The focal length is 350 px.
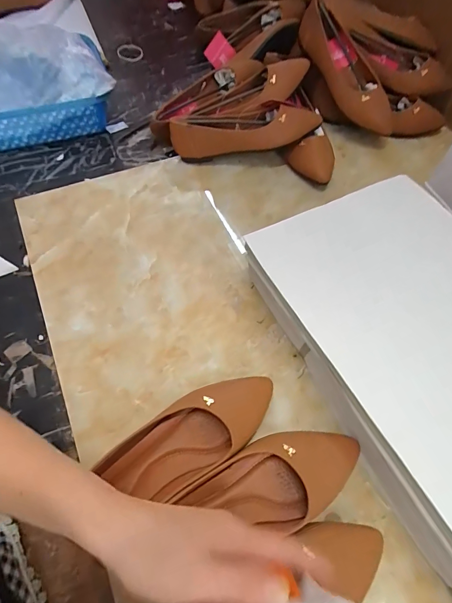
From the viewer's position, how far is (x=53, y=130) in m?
0.64

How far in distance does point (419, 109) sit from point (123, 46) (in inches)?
27.26

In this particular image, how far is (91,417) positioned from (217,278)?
0.809ft

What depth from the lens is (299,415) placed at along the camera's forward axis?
40.8 centimetres

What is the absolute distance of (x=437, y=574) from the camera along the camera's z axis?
325 millimetres

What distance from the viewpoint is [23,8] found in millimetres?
849

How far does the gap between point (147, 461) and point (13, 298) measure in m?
0.29

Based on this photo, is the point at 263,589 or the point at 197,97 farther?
the point at 197,97

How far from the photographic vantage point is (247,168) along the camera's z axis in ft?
2.01

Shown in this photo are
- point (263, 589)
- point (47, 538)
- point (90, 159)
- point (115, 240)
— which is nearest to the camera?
point (263, 589)

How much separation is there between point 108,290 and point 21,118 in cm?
36.5

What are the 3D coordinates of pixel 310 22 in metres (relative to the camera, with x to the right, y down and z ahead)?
(0.148, -0.488, 0.640)

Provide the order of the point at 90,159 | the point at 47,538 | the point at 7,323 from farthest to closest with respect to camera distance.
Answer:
1. the point at 90,159
2. the point at 7,323
3. the point at 47,538

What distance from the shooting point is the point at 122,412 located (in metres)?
0.40

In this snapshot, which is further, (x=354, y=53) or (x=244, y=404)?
(x=354, y=53)

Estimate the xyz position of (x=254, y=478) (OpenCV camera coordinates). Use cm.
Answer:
(3.0, 18.7, 35.9)

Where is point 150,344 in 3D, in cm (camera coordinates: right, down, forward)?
(-9.8, 5.6, 44.9)

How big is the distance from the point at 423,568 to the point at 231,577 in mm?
246

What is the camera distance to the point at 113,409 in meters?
0.40

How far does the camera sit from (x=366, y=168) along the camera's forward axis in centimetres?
63.9

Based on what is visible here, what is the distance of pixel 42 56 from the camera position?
1.967 ft

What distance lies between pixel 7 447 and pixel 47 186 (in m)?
0.46

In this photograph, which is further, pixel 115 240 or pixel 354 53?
pixel 354 53
